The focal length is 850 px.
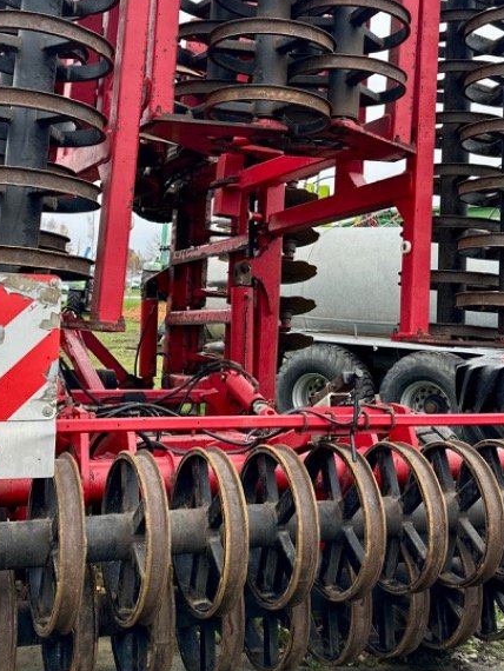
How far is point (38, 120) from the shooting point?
302 centimetres

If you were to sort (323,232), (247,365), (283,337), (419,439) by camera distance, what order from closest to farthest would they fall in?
1. (419,439)
2. (247,365)
3. (283,337)
4. (323,232)

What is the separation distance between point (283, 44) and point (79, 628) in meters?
2.20

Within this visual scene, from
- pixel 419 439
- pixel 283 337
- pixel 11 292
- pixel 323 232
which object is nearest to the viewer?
pixel 11 292

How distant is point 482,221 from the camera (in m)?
4.07

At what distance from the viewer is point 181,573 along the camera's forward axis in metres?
2.47

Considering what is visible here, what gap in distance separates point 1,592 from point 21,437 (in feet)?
1.36

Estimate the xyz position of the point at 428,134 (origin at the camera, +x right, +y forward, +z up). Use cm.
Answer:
(80, 378, 92)

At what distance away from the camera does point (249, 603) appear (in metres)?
2.80

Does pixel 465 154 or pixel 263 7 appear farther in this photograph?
pixel 465 154

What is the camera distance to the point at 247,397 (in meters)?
3.87

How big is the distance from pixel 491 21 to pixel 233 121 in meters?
1.27

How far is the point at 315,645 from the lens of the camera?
297 centimetres

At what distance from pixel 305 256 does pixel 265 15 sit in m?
7.74

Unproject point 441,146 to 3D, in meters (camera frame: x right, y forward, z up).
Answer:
(0.94, 4.13, 0.94)

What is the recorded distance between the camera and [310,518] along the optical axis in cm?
237

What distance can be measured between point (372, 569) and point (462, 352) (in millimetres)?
6408

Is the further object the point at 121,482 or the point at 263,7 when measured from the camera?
the point at 263,7

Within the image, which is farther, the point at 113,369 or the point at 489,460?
the point at 113,369

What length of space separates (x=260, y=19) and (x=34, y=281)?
1.50 meters

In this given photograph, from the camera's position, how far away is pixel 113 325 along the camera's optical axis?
131 inches

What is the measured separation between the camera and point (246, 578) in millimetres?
2382

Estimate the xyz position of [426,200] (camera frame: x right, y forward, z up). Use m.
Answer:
(0.79, 3.78, 0.61)
